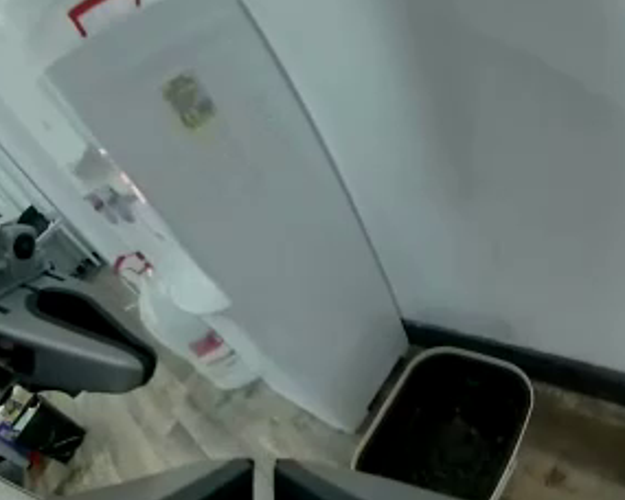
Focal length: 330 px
Pixel [264, 308] — depth?

I'd estimate 488mm.

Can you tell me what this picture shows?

A tilted view of a room corner shows a tall white fridge-like cabinet against a pale wall, with a dark, light-rimmed bin beside it and some gray equipment at the left.

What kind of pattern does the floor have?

A wood-plank look

Distance from the bin located at [446, 417] to pixel [264, 308]?

That's roughly 351mm.

Let me know the depth of the bin located at [446, 417].

Depth: 493mm.

How far is pixel [150, 9] from me, looking through this camera?

It's roughly 340mm from the lens.

